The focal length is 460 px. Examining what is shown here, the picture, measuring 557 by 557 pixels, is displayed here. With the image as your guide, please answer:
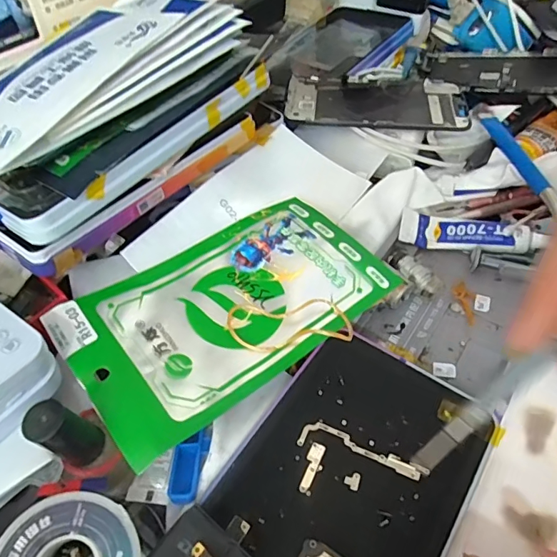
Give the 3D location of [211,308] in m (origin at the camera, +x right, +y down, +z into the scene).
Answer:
(-0.038, 0.017, 0.264)

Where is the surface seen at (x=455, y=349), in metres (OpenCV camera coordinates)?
(0.107, 0.043, 0.279)

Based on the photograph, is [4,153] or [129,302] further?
[129,302]

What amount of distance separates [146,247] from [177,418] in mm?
114

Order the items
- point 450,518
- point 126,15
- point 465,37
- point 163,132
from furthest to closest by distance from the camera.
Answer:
point 465,37, point 126,15, point 163,132, point 450,518

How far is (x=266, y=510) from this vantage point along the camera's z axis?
0.212 meters

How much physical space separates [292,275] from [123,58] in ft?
0.505

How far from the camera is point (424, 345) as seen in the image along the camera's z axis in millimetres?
281

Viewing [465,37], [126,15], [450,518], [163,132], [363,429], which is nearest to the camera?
[450,518]

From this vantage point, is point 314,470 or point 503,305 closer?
point 314,470

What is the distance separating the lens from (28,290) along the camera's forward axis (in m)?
0.273

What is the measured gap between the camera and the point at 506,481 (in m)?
0.223

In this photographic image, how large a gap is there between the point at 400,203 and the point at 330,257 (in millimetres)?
86

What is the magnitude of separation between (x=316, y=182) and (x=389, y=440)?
187 mm

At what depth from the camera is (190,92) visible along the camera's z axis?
289 millimetres

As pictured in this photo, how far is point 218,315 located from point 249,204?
0.295 feet

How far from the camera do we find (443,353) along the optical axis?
0.278 meters

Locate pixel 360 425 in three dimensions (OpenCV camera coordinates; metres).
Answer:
(0.042, 0.075, 0.236)

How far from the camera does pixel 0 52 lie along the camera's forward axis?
283 millimetres

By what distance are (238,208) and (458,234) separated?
0.154 m

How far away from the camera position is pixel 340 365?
250 mm

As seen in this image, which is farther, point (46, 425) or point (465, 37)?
point (465, 37)

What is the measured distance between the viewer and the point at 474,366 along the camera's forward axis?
271 mm
